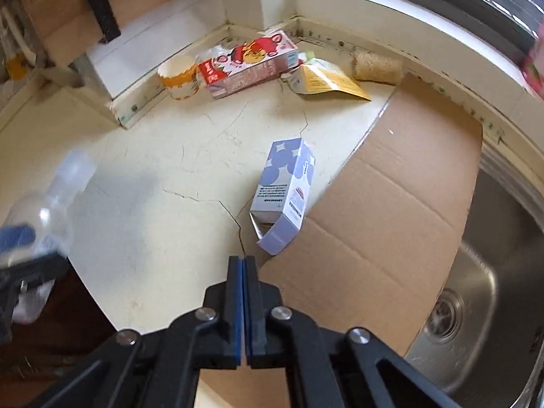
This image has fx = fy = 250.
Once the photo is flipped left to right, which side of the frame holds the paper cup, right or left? Right.
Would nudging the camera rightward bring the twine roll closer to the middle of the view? Yes.
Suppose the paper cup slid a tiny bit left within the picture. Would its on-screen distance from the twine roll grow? Yes.
